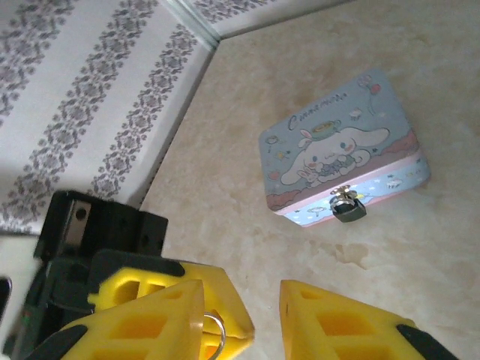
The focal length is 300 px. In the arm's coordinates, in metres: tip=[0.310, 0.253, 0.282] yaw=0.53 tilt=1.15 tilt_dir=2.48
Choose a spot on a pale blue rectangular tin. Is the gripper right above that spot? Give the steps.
Pale blue rectangular tin: pixel (331, 150)
Spot straight below the gripper: (428, 341)
Gap right in the picture: about -0.026 m
Gap up in the picture: about 0.189 m
Picture right, in the arm's axes = (cos(yaw), sin(yaw)) = (cos(0.53), sin(0.53)) = (0.863, 0.506)
Picture up, in the arm's axes = (-sin(yaw), cos(yaw)) = (-0.506, 0.863)
Move = gap right * picture right + gap up * picture up = -0.026 * (0.863, 0.506) + 0.189 * (-0.506, 0.863) = (-0.118, 0.150) m
New position = tip + move = (0.310, 0.253) + (-0.118, 0.150) = (0.192, 0.403) m
Distance to move = sqrt((-0.118)^2 + 0.150^2) = 0.191 m
Lined up (within 0.02 m)? 0.191 >= 0.02, so no
